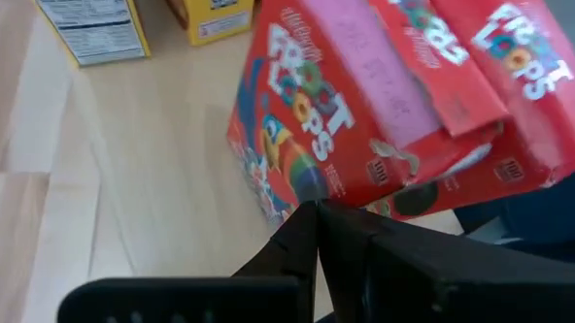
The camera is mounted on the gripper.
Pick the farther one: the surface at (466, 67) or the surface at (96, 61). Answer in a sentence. The surface at (96, 61) is deeper.
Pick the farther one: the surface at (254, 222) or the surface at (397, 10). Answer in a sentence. The surface at (254, 222) is deeper.
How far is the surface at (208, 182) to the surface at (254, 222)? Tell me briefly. Around 3.7 cm.
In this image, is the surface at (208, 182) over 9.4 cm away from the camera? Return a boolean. true
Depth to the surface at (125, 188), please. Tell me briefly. Somewhere near 17.5 cm.
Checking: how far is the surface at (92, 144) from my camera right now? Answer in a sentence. It's 17.6 cm away.
